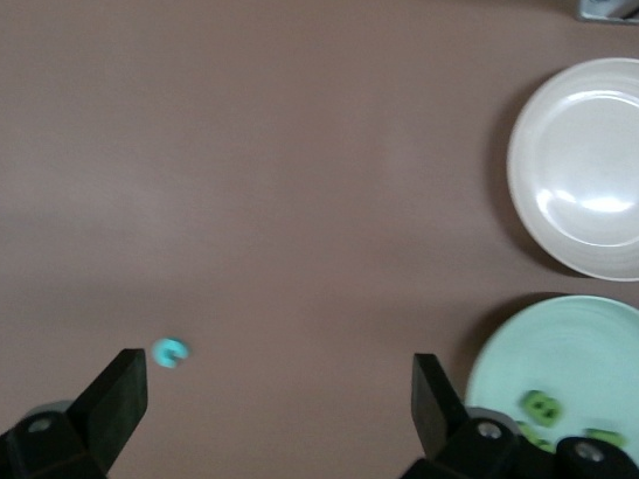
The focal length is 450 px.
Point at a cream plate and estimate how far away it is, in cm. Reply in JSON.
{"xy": [594, 143], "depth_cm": 41.6}
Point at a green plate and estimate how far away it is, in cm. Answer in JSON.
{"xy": [589, 351], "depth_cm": 40.7}
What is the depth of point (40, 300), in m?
0.418
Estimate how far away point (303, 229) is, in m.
0.419
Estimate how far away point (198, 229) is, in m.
0.420
